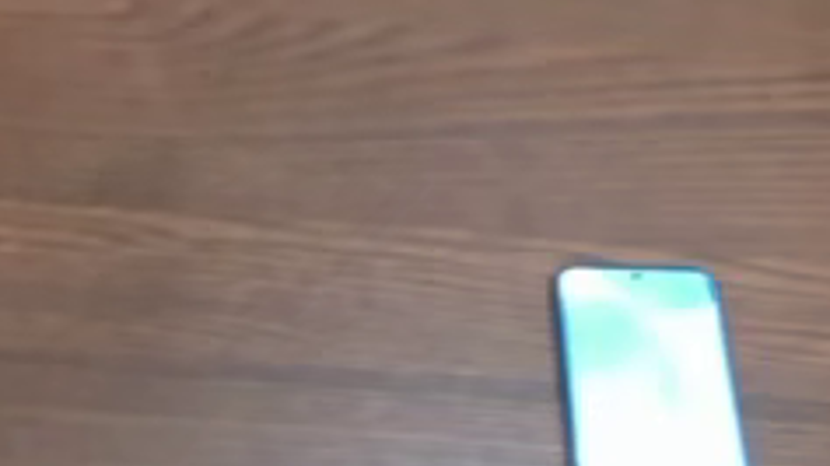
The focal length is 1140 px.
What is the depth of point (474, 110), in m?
0.557
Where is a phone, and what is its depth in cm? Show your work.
Position in the image: (656, 432)
Endpoints: (572, 449), (740, 433)
Span in the image = √((740 - 572)² + (449 - 433)²) = 169 px
True span ≈ 7.4 cm
Depth = focal length · true span / span in the image = 1140 · 7.4 / 169 = 49.9 cm
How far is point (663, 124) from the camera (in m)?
0.571
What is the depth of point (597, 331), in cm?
50.3
